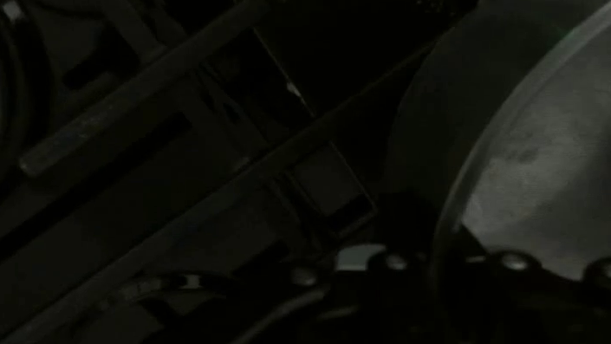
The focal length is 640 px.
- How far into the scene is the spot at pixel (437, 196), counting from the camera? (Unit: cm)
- about 14.4 cm
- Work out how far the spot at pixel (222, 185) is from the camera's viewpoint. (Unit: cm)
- about 23.7 cm
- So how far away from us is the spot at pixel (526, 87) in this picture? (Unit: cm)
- about 13.0 cm
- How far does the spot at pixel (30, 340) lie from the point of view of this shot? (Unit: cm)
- about 23.8 cm
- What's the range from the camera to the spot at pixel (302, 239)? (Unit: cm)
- about 26.6 cm
